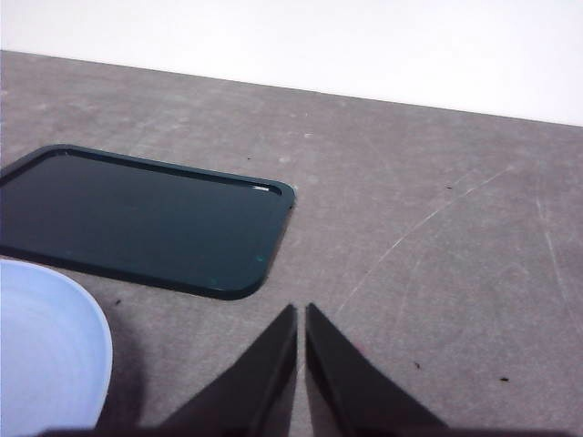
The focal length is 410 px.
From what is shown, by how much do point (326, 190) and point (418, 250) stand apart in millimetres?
118

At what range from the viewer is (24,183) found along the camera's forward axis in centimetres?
37.1

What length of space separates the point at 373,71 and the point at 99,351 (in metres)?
0.599

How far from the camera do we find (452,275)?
0.331 m

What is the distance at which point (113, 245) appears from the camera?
313 mm

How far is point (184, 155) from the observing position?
46.0 centimetres

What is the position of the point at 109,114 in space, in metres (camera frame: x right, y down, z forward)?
(-0.247, -0.135, 0.540)

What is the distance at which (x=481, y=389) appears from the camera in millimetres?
246

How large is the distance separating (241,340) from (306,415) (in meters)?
0.061

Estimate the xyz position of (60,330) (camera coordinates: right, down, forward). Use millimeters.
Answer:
(-146, 69, 254)

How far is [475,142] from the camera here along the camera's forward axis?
0.580m

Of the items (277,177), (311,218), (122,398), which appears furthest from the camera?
(277,177)

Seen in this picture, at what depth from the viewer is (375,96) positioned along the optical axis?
27.61 inches

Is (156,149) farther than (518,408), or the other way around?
(156,149)

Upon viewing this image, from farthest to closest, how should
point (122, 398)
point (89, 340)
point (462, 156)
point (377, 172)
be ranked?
point (462, 156) → point (377, 172) → point (89, 340) → point (122, 398)

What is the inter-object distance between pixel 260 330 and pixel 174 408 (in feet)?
0.227

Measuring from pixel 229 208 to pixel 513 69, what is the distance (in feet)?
1.753

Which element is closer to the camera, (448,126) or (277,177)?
(277,177)

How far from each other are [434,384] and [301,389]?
0.259 feet

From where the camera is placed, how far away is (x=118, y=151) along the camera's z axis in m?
0.450

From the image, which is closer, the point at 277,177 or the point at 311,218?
the point at 311,218

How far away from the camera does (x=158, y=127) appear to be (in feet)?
1.704

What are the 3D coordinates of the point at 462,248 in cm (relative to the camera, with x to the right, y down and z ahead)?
(14.3, 2.8, 36.2)
